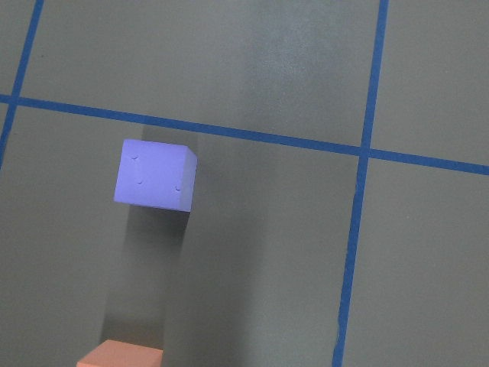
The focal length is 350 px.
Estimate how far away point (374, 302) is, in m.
0.37
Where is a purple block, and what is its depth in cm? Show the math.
Pixel: (157, 171)
Edges: (119, 170), (194, 179)
Size in pixels = √((194 − 119)² + (179 − 170)²) = 76 px
Physical size ≈ 7.5 cm
Distance from the camera = focal length × physical size ÷ size in pixels = 350 × 7.5 ÷ 76 = 34.5 cm
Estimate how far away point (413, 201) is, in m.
0.38
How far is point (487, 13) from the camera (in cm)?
40.1
